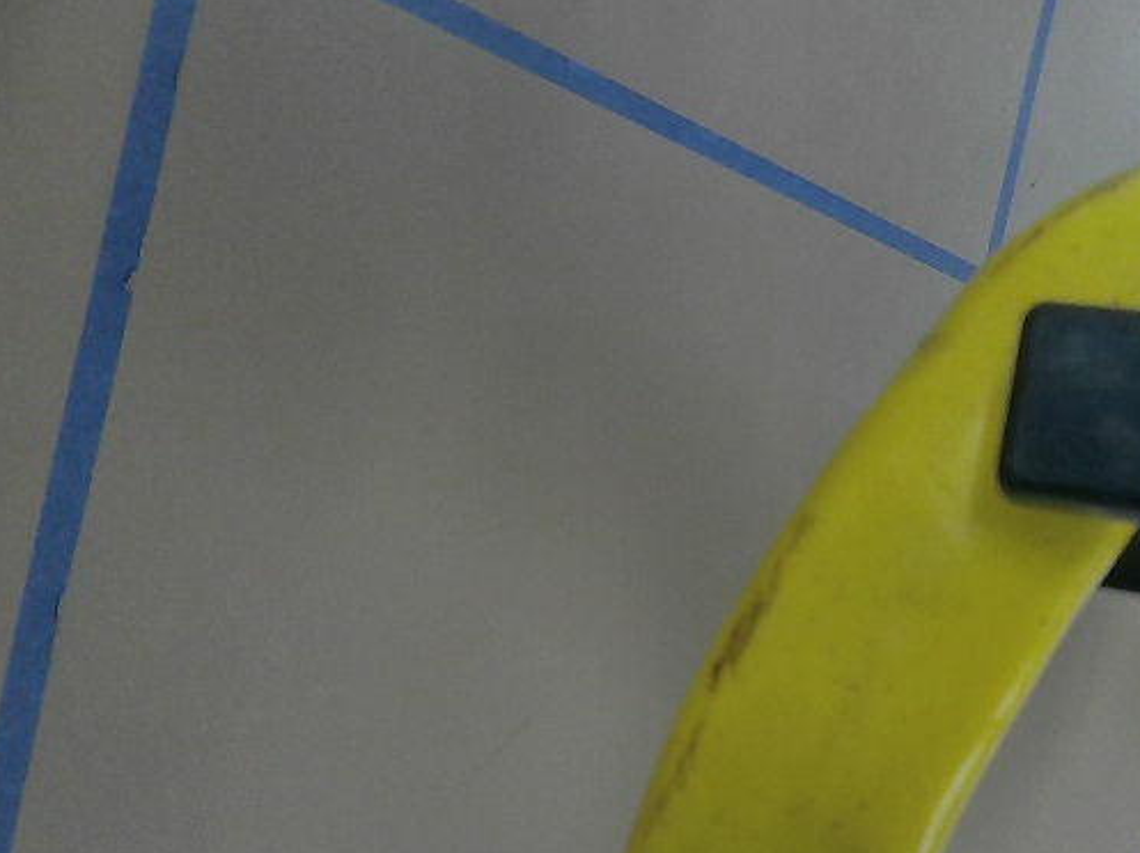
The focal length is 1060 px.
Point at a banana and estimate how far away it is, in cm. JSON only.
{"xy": [895, 629], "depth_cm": 11.5}
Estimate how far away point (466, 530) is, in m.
0.362
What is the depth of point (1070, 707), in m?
0.679
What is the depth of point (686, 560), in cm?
43.3
